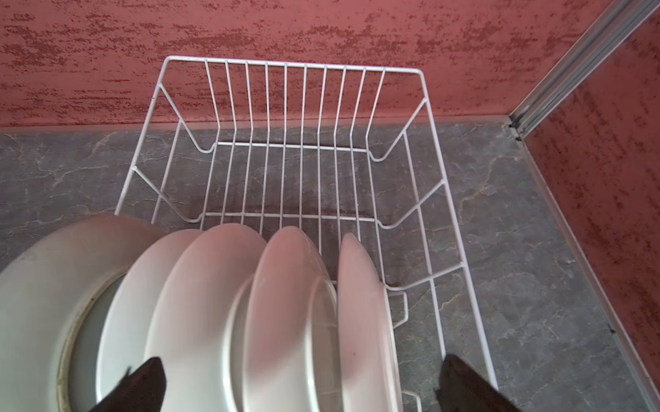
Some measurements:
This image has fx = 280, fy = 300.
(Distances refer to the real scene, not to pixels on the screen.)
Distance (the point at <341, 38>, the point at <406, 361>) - 38.9 cm
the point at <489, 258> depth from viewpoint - 41.3 cm
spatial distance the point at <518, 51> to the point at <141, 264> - 56.0 cm
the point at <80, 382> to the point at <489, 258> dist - 45.3 cm
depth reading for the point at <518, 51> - 46.4 cm
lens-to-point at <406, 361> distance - 33.2 cm
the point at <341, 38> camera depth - 38.7 cm
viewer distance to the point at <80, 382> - 14.6 cm
